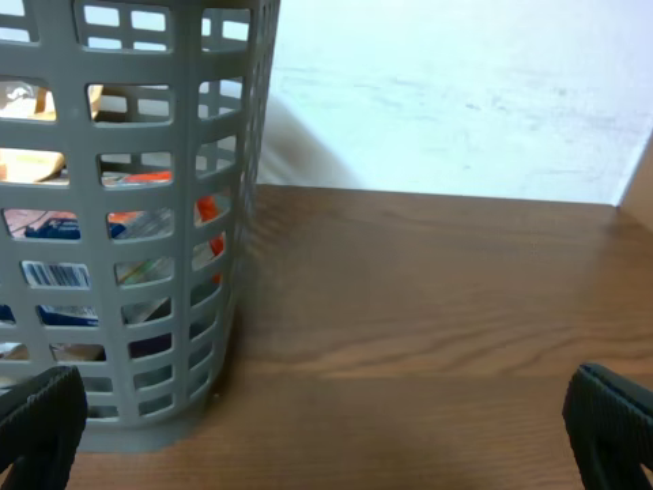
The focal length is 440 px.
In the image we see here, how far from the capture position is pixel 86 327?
0.191 m

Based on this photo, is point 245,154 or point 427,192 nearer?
point 245,154

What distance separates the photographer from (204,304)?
0.213 metres

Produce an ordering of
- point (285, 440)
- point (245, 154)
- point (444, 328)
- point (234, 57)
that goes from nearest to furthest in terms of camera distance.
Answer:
point (234, 57) → point (245, 154) → point (285, 440) → point (444, 328)

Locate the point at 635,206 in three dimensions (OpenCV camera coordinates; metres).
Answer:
(0.468, -0.059, 0.659)

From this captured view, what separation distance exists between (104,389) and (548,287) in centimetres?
42.6

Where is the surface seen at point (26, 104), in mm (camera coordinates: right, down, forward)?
(-218, -102, 318)

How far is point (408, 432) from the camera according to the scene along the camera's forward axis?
29.2 centimetres

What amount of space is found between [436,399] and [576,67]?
1.657ft

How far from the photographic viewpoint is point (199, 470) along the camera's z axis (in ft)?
0.835

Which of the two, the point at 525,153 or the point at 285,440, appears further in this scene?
the point at 525,153

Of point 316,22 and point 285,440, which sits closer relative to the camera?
point 285,440

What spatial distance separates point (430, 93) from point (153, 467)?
1.714 ft

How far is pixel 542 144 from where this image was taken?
633 millimetres

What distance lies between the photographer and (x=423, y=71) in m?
0.568

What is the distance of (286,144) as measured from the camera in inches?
23.63

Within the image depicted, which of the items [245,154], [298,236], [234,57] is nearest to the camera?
[234,57]

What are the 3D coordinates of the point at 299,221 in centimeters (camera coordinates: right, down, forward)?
(-3.2, -2.9, 53.5)

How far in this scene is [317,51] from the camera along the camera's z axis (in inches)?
21.42

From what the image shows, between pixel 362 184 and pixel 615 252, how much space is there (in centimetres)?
34.0

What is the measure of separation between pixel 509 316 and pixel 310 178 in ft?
1.084

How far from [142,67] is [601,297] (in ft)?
1.605

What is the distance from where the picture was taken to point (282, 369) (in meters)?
0.328
